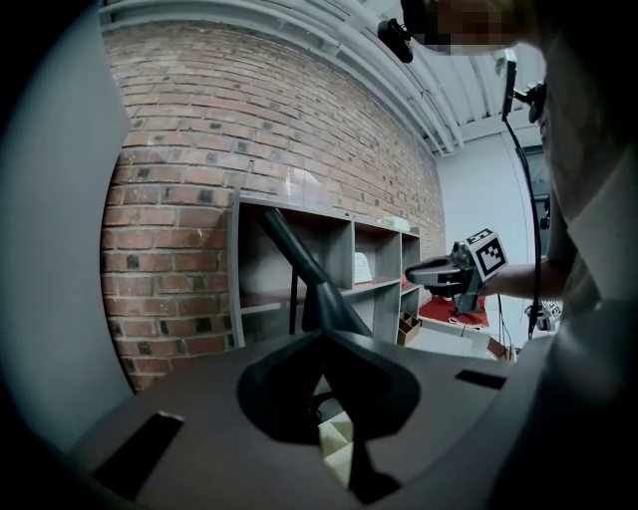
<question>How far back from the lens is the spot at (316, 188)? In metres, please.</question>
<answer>0.386</answer>
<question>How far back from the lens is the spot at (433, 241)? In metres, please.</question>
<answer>1.309</answer>
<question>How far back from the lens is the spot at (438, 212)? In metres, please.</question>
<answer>1.478</answer>
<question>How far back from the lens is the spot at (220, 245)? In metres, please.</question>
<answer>0.368</answer>
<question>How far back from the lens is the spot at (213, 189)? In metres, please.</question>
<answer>0.351</answer>
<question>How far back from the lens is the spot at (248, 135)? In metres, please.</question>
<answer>0.392</answer>
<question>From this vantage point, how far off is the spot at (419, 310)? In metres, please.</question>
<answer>1.020</answer>
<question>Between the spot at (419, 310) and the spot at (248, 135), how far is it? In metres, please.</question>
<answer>1.456</answer>
